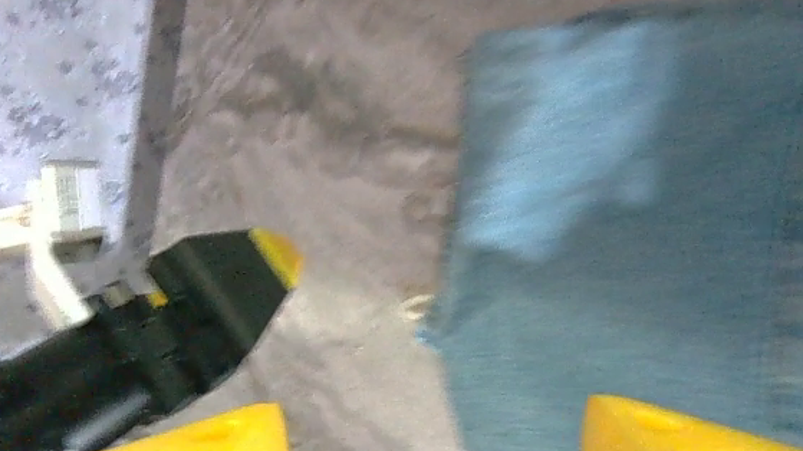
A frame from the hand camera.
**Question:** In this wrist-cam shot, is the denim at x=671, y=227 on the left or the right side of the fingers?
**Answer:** right

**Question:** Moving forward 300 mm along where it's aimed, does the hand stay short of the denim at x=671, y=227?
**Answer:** no

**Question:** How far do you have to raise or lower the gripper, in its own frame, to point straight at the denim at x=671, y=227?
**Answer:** 50 mm down

